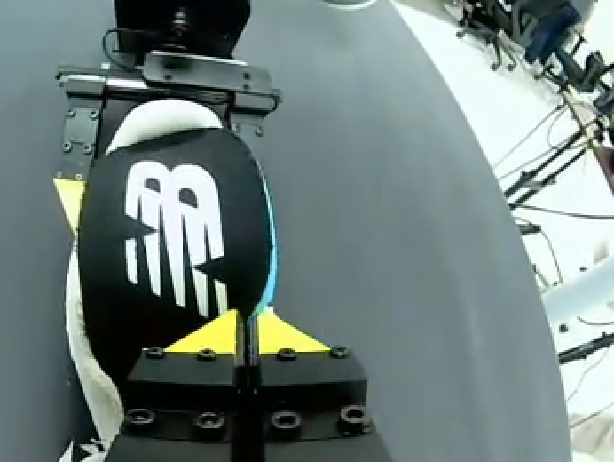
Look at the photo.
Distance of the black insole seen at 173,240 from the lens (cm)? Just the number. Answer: 10.5
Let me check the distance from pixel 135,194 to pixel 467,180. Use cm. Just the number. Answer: 36.7
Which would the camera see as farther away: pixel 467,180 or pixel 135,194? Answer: pixel 467,180
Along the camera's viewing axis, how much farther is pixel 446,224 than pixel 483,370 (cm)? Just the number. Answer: 5.4
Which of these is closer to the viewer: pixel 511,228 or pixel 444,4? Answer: pixel 511,228
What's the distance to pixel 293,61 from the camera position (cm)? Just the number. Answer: 36.0
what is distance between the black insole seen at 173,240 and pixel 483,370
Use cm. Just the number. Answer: 29.0
